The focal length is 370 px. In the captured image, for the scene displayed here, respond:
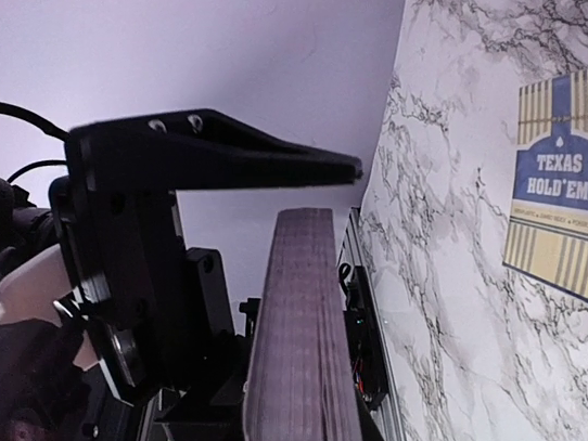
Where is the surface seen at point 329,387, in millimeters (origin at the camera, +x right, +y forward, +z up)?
(7, 73, -35)

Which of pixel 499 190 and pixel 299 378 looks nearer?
pixel 299 378

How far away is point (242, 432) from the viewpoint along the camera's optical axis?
0.067 m

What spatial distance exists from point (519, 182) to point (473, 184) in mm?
80

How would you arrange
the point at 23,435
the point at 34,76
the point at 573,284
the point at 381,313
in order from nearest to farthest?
the point at 23,435
the point at 573,284
the point at 381,313
the point at 34,76

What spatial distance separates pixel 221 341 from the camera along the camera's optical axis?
15.3cm

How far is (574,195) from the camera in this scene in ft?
0.389

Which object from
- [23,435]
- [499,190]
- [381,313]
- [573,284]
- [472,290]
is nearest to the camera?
[23,435]

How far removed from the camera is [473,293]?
224mm

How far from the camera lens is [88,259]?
0.377 feet

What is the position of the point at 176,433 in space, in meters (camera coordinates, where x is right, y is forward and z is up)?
(-0.045, 0.124, -0.083)

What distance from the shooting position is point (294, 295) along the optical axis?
0.319 ft

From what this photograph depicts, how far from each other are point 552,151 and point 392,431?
1.002 feet

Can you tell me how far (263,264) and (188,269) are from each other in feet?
1.710

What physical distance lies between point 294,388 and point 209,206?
1.798 ft

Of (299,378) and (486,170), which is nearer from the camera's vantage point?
(299,378)

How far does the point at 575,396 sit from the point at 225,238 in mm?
572

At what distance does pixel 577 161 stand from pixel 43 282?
0.696 ft

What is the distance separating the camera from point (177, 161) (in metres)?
0.109

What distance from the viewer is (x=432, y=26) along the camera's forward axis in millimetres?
303

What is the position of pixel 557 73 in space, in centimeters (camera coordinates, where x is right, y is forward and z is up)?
(13.4, 14.7, 7.3)

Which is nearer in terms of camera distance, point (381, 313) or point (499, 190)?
point (499, 190)

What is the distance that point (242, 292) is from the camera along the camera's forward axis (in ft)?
2.300
